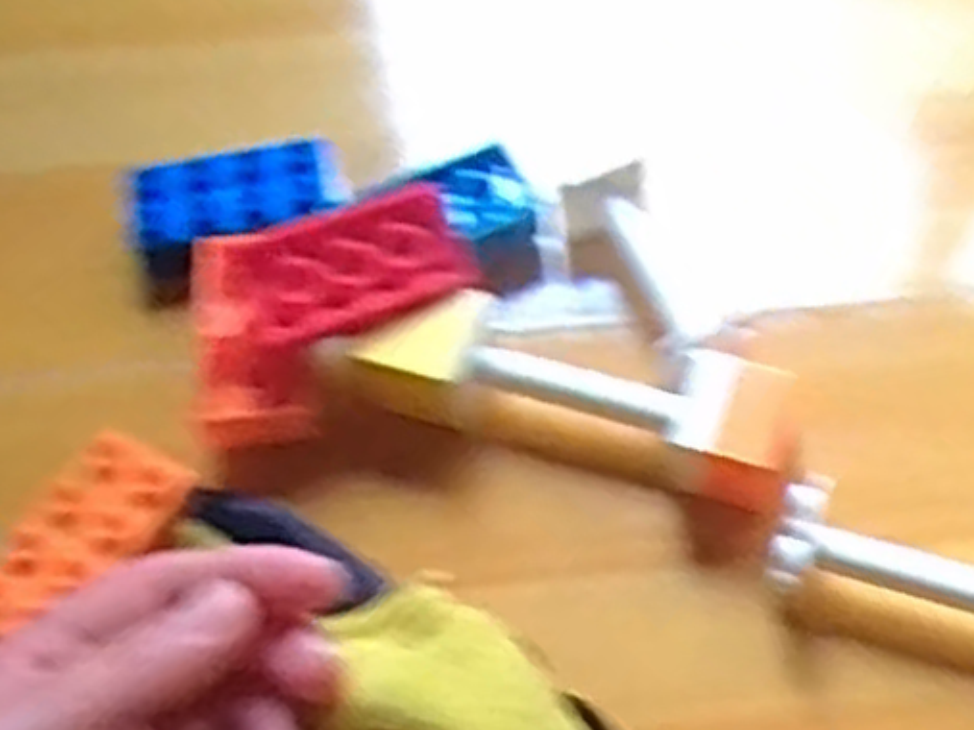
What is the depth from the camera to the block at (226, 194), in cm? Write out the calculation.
Opposite edges: (129, 221), (346, 182)
Physical size across the view ≈ 7.1 cm
Apparent size = sqrt((346 - 129)^2 + (221 - 182)^2) = 220 px
Focal length ≈ 1400 px
Depth = focal length * physical size / apparent size = 1400 * 7.1 / 220 = 45.2 cm
